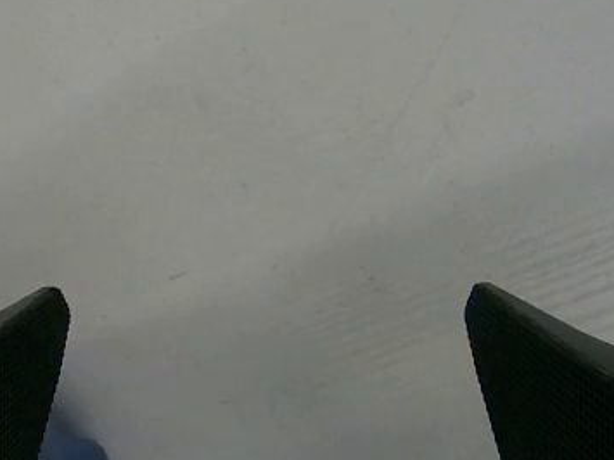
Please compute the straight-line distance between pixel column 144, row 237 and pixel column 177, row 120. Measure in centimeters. 6.1 centimeters
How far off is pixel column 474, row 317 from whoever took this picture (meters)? 0.148 meters
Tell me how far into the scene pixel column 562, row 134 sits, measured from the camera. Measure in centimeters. 25.1 centimeters
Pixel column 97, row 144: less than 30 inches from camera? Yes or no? yes
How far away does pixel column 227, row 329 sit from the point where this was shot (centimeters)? 29.8 centimeters
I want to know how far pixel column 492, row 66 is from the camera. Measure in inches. 10.6 inches
